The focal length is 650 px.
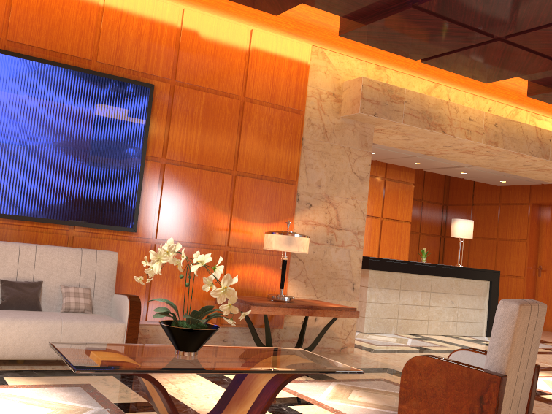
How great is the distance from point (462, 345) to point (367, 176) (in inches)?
135

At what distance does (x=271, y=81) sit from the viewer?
706cm

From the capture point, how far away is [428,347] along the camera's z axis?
8856 mm

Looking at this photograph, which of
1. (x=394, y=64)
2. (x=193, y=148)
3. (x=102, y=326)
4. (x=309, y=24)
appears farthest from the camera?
(x=394, y=64)

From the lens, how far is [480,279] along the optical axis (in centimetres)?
1100

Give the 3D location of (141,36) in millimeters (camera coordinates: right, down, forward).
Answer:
(-1318, -1665, 6288)

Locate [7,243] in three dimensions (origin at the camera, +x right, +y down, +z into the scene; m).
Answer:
(-2.25, 0.31, 5.44)

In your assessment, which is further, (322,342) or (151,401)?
(322,342)

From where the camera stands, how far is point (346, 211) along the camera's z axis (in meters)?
7.63

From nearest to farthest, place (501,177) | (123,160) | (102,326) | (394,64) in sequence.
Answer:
(102,326)
(123,160)
(394,64)
(501,177)

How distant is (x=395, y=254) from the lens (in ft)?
42.9

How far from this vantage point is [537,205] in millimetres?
14137

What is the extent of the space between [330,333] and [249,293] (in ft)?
3.99

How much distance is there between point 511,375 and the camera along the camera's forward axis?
11.6 feet

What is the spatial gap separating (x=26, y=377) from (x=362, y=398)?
256 cm

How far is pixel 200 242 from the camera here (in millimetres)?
6610

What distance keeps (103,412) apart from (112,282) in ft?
6.45

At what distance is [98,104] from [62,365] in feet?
7.76

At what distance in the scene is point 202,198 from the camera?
21.7 ft

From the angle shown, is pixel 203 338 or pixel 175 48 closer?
pixel 203 338

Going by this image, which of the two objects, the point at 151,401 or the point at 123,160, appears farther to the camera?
the point at 123,160

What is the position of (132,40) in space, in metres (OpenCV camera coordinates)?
(-1.39, -1.62, 6.24)

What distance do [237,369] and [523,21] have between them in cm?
408
